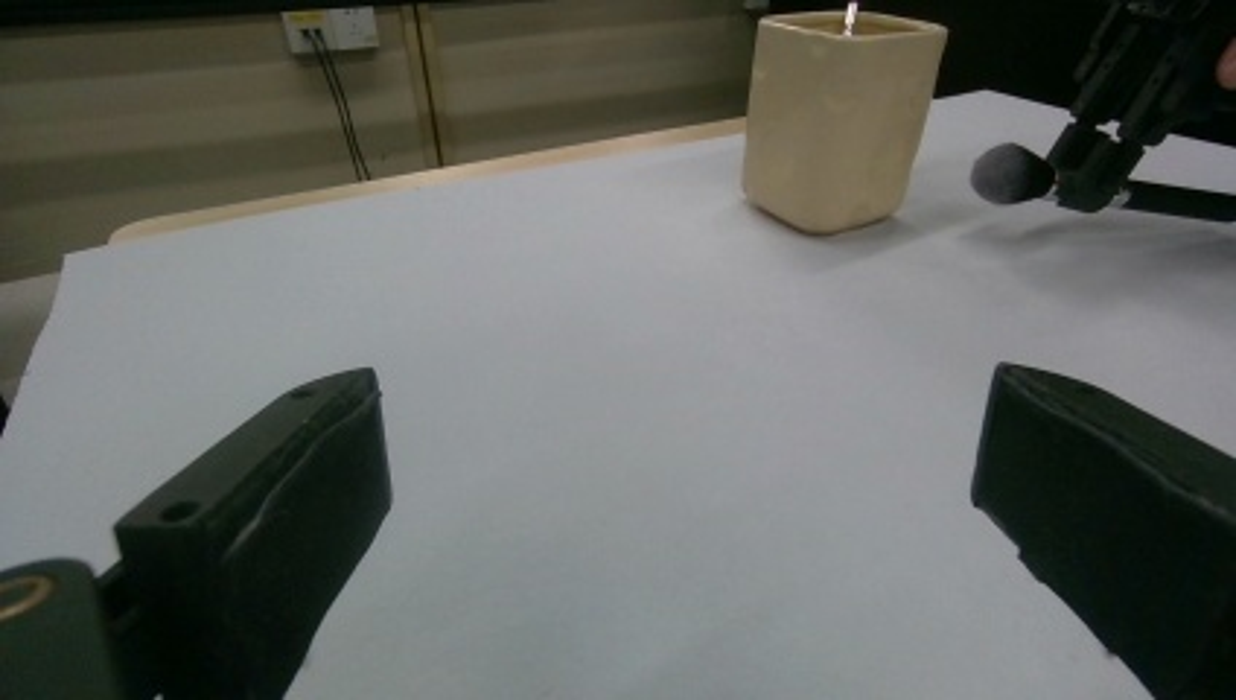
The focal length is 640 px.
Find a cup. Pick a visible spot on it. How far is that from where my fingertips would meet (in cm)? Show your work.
Where the fingertips would meet: at (673, 392), depth ≈ 11.4 cm
Cup: at (843, 88), depth ≈ 31.8 cm
Ahead = object depth − fingertip depth = 31.8 − 11.4 = 20.4 cm
Right of the fingertips ≈ 10.4 cm
Down from the fingertips ≈ -14.0 cm
Distance = √(ahead² + right² + down²) = √(20.4² + 10.4² + (-14.0)²) = 26.8 cm
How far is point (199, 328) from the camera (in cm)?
29.5
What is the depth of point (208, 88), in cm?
120.2
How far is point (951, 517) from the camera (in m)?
0.205
